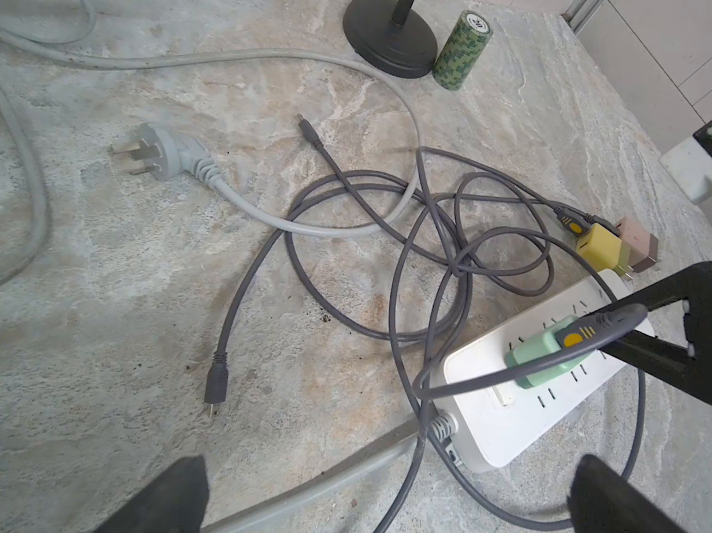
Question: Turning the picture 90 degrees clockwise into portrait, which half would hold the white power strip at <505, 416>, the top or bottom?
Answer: Bottom.

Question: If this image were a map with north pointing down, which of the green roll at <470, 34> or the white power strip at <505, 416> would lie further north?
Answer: The white power strip.

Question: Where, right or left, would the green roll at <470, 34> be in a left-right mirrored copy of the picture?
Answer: Left.

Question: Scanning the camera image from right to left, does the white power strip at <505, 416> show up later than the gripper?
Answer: No.

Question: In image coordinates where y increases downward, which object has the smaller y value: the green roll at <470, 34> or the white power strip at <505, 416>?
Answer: The green roll.

